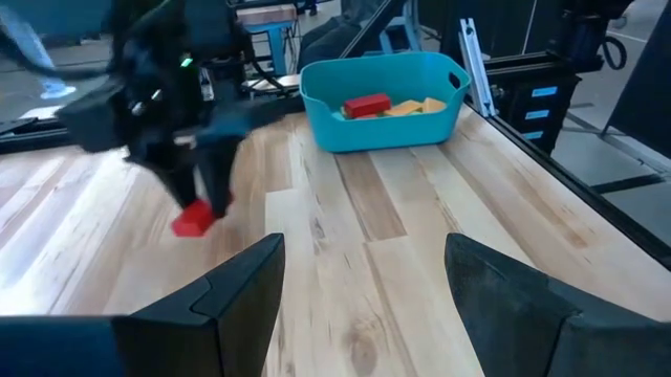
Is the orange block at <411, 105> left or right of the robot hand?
right
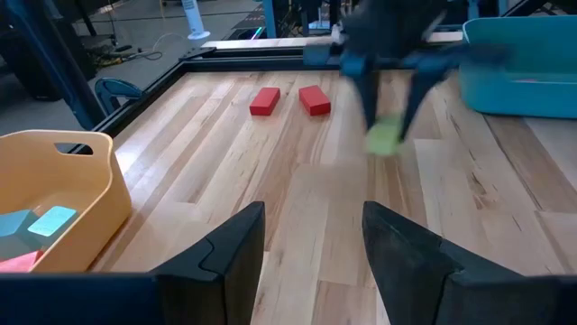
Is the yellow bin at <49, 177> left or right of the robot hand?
left
